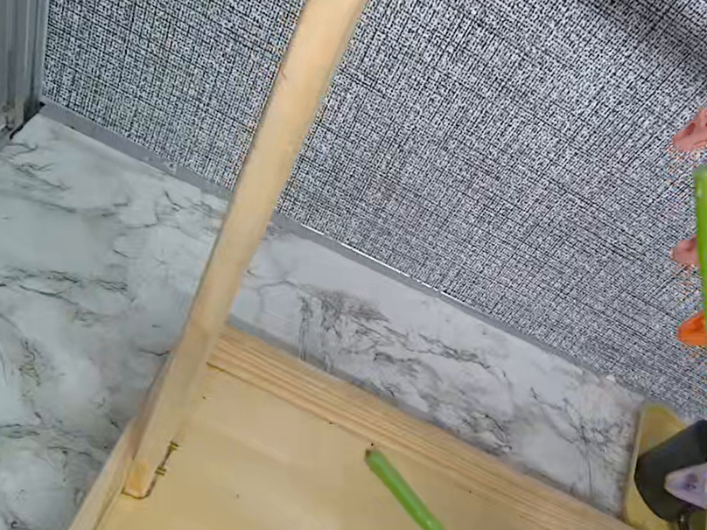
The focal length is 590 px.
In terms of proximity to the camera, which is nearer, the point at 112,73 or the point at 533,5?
the point at 533,5

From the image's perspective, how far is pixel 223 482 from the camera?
1.609 feet

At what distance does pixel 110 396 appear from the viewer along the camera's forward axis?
499 millimetres

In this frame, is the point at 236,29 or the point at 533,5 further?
the point at 236,29

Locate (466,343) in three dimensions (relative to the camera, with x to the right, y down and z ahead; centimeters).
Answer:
(14.1, 9.0, 70.8)

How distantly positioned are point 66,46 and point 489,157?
47.5 centimetres

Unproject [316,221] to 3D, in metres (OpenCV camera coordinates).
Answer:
(-0.043, -0.050, 0.735)

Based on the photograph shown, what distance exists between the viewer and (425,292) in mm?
728

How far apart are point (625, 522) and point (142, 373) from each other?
53.8 centimetres

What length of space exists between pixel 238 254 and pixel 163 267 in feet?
1.118

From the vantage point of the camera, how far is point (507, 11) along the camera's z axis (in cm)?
54.8

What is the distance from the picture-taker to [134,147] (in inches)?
25.51

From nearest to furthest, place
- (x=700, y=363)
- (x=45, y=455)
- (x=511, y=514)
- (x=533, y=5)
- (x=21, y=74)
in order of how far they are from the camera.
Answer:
(x=45, y=455) < (x=533, y=5) < (x=511, y=514) < (x=21, y=74) < (x=700, y=363)

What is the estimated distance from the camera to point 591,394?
751mm

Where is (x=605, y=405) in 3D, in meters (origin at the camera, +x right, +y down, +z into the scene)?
(0.332, 0.172, 0.751)

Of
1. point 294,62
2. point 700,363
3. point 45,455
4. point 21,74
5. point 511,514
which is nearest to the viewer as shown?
point 294,62

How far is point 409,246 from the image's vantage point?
740 millimetres

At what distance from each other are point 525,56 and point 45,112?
1.641ft

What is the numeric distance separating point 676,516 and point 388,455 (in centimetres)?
36.2

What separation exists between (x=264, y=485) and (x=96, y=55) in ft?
1.514

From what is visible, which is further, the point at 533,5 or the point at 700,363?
the point at 700,363

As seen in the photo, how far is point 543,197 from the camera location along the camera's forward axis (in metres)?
0.668

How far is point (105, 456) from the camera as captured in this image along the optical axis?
47.0cm
